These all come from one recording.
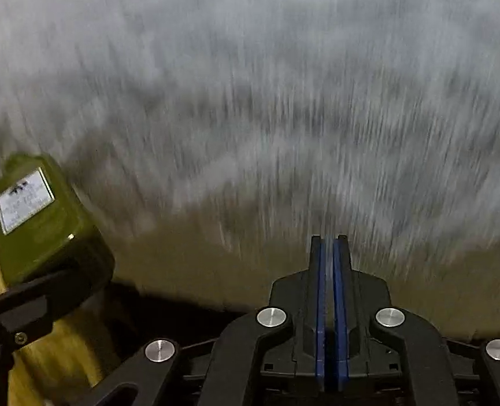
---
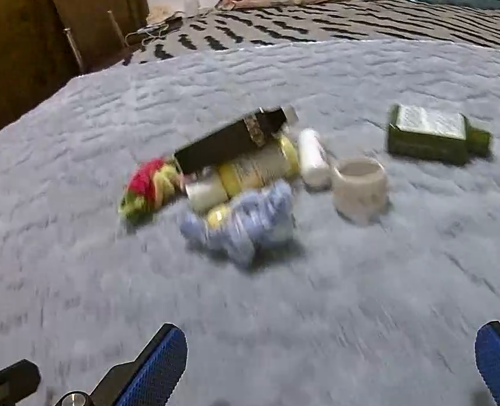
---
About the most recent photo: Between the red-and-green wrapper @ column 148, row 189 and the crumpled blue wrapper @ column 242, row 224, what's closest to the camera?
crumpled blue wrapper
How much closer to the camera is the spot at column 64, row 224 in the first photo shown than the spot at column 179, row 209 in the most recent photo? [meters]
0.137
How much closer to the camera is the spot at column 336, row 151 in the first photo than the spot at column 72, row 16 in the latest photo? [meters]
1.178
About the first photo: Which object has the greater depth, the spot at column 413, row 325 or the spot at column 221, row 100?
spot at column 221, row 100
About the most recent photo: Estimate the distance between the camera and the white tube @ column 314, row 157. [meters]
0.246
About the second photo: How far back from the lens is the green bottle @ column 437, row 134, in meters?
0.232
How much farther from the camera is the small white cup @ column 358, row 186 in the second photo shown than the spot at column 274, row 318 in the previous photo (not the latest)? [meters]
0.122
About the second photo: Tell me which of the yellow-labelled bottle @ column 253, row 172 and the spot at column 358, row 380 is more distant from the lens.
yellow-labelled bottle @ column 253, row 172
